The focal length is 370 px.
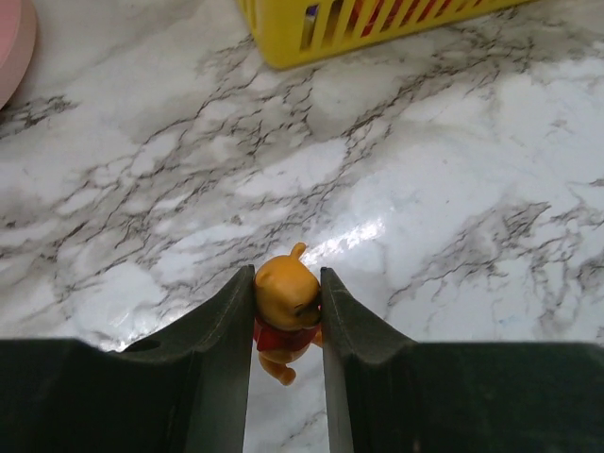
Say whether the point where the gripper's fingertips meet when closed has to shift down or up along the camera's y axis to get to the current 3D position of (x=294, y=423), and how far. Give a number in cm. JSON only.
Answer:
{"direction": "down", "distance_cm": 8.1}

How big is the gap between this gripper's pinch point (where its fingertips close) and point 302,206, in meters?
0.080

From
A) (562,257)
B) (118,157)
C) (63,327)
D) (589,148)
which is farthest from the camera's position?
(589,148)

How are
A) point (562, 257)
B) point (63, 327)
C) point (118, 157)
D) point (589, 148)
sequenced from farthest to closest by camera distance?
point (589, 148) > point (562, 257) > point (118, 157) > point (63, 327)

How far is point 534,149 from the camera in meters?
0.259

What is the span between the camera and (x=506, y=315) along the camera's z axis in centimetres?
22.4

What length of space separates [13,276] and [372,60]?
0.830 feet

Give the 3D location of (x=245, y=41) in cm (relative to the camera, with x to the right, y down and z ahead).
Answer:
(-3.9, -12.7, 24.6)

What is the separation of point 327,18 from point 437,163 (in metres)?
0.113

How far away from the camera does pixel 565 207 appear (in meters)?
0.250

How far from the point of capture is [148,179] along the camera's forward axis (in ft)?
0.695

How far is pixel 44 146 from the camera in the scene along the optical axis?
0.208m

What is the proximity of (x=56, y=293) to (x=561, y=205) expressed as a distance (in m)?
0.314

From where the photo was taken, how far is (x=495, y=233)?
237mm

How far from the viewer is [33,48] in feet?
0.727

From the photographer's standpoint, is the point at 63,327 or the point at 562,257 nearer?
the point at 63,327

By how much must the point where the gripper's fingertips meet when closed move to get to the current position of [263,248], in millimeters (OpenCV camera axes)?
(-17, -9, 62)

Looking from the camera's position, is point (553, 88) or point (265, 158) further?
point (553, 88)

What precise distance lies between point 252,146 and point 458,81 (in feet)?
0.517

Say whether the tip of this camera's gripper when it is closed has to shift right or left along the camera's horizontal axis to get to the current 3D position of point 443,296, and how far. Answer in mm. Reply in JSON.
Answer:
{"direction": "right", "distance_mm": 89}

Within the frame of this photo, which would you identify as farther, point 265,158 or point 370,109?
point 370,109

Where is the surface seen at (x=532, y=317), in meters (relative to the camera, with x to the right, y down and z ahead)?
(0.141, 0.053, 0.226)

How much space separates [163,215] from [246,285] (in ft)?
0.356

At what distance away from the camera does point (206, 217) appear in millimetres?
211

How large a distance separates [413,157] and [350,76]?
0.230ft

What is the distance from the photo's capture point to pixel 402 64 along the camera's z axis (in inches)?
10.26

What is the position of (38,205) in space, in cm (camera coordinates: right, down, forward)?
(-14.5, -1.4, 19.9)
